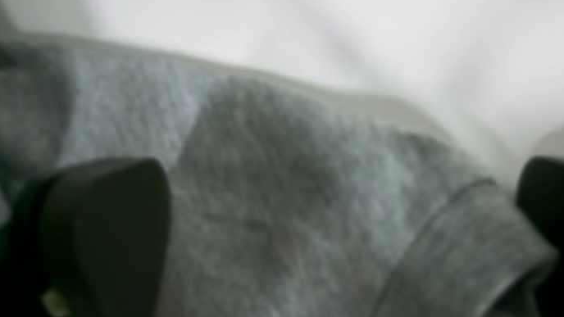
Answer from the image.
How far away does pixel (334, 229) sit from the point where this was shot? Report lengths in cm. -> 9.5 centimeters
Can you measure pixel (334, 229) to pixel (260, 56)? Report lengths in cm. -> 6.9 centimeters
distance camera pixel (155, 196)
Report lengths in cm. -> 9.2 centimeters
Distance of pixel (520, 119) from the lens? Report lengths in cm. -> 11.3 centimeters
How far is it from pixel (225, 183) over to pixel (451, 87)? Report lengths in cm. -> 6.6 centimeters
Which of pixel (260, 56) and pixel (115, 112) is at the greater distance from the camera? -> pixel (260, 56)
